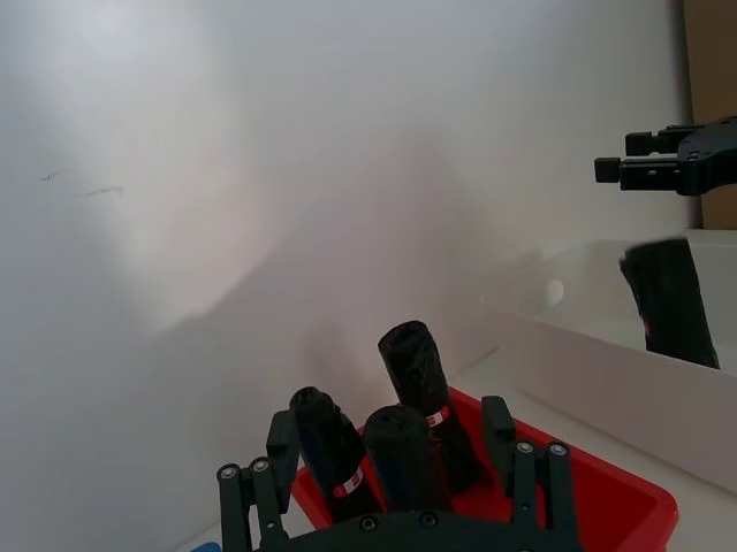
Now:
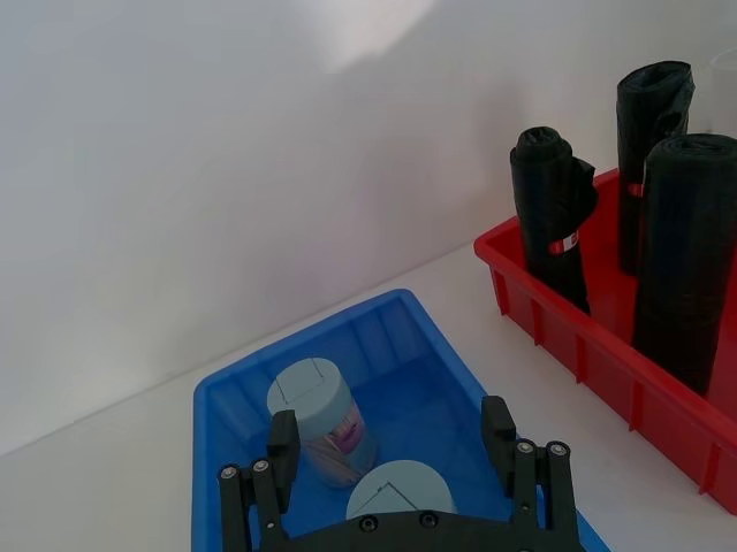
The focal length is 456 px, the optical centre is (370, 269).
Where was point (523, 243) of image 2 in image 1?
[318, 486]
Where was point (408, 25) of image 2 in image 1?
[226, 291]
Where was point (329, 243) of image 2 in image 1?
[163, 489]
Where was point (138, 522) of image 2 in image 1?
out of view
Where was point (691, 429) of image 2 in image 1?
out of view
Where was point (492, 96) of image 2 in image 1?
[312, 334]
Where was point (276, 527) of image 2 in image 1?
on the gripper
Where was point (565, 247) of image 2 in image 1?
[348, 490]
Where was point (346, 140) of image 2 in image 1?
[175, 390]
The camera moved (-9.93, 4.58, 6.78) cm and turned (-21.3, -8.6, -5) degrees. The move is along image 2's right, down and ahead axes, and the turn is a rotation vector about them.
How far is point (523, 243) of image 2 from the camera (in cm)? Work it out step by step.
Same point in image 1: (318, 486)
Lens distortion: small
Without the rotation = (318, 486) rotated by (21.3, 8.6, 5) degrees = (379, 299)
Shift in x = 379 - 523 = -144 px
Pixels from centre = 379 - 370 = 9 px
Depth = (focal length × move right - pixels from centre × move ahead) / shift = (456 × (-9.93) - 9 × 6.78) / (-144) = (-4528.08 - 61.02) / (-144) = -4589.1 / (-144) = 31.9 cm
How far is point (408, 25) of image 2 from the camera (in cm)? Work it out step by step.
Same point in image 1: (226, 291)
Lens distortion: small
Without the rotation = (226, 291) rotated by (21.3, 8.6, 5) degrees = (299, 108)
Shift in x = 299 - 408 = -109 px
Pixels from centre = 299 - 370 = -71 px
Depth = (focal length × move right - pixels from centre × move ahead) / shift = (456 × (-9.93) - (-71) × 6.78) / (-109) = (-4528.08 - (-481.38)) / (-109) = -4046.7 / (-109) = 37.1 cm
